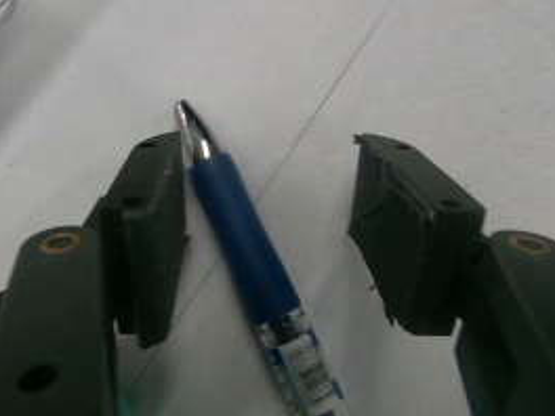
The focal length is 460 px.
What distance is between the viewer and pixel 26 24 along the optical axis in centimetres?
11.0

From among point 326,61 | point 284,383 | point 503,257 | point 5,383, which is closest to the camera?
point 5,383

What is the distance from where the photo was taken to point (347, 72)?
122 mm

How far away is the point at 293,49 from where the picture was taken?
0.397 feet

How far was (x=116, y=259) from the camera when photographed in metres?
0.073

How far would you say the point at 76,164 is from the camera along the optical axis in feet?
0.348

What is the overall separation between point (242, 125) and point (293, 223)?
28 millimetres

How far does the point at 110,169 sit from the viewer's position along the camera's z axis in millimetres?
107

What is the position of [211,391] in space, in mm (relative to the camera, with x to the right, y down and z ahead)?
(-15, 42, 103)

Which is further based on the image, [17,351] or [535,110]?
[535,110]

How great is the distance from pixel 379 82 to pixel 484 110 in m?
0.030

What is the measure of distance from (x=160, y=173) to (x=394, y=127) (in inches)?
2.63

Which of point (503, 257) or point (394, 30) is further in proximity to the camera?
point (394, 30)

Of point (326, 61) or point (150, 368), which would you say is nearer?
point (150, 368)

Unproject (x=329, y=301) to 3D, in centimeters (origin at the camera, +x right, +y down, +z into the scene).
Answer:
(1.2, 2.2, 11.1)

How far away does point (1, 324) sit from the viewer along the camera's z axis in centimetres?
5.4

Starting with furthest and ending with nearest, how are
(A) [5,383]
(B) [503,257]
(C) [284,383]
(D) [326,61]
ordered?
(D) [326,61] > (C) [284,383] > (B) [503,257] > (A) [5,383]

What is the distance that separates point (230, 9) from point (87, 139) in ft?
0.166

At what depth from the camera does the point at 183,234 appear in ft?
0.344

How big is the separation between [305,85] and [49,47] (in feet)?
0.215

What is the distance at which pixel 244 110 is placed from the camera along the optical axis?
0.380ft

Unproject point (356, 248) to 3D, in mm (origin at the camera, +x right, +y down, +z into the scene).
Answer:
(19, 10, 114)

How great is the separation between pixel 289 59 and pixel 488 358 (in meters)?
0.084
